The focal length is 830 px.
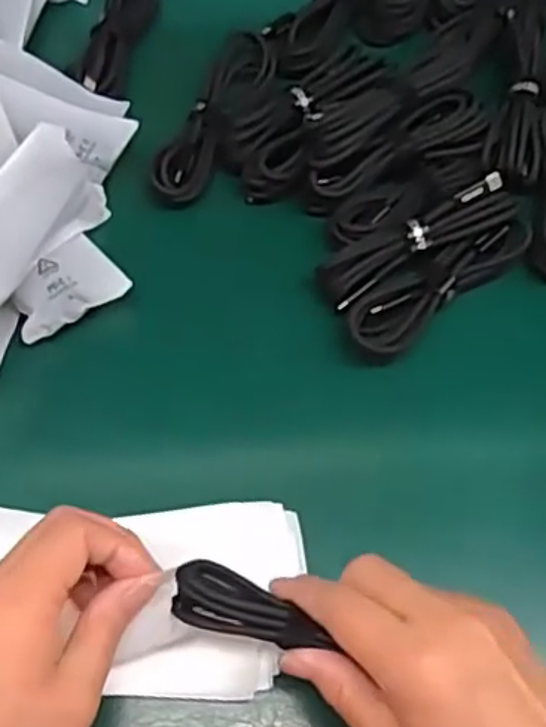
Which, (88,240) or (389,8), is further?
(389,8)

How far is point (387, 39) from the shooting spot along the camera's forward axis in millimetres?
530

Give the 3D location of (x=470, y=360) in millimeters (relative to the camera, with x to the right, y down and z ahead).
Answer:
(101, 0, 445)

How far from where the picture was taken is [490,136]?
480 millimetres

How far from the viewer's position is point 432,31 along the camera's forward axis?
0.536m

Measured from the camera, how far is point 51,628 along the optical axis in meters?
0.299

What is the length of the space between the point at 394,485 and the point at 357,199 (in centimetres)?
15.7

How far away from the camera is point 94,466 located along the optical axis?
1.407 feet

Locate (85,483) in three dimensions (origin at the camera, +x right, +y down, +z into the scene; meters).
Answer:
(-0.098, 0.063, 0.426)

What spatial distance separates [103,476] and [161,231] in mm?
136

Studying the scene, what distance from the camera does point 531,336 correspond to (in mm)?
459

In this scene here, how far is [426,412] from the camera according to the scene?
444 millimetres

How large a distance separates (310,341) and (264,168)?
0.097 m

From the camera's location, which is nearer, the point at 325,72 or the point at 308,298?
the point at 308,298

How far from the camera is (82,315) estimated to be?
1.420ft

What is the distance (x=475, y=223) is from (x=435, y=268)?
0.103 feet

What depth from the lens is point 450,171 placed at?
1.591 ft

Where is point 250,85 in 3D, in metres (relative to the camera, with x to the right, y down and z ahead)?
(-0.014, -0.159, 0.501)

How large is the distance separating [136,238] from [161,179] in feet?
0.126

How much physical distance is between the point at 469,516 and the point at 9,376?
0.810 ft

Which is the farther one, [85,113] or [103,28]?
[103,28]
